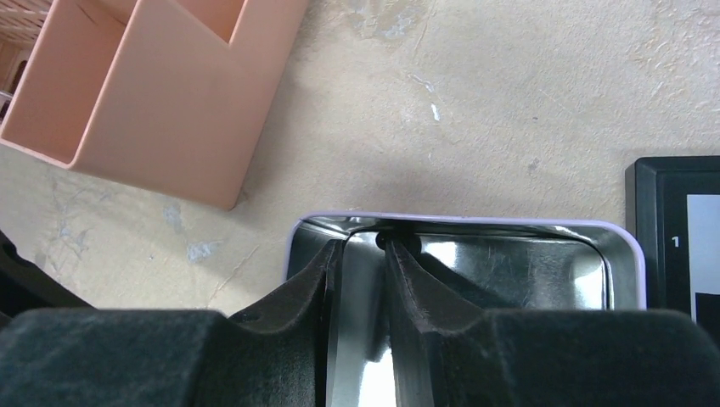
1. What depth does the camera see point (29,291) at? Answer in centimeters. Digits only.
9
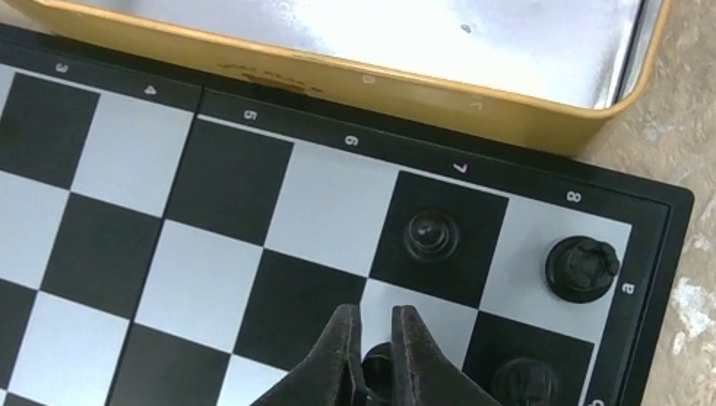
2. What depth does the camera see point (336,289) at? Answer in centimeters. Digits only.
18
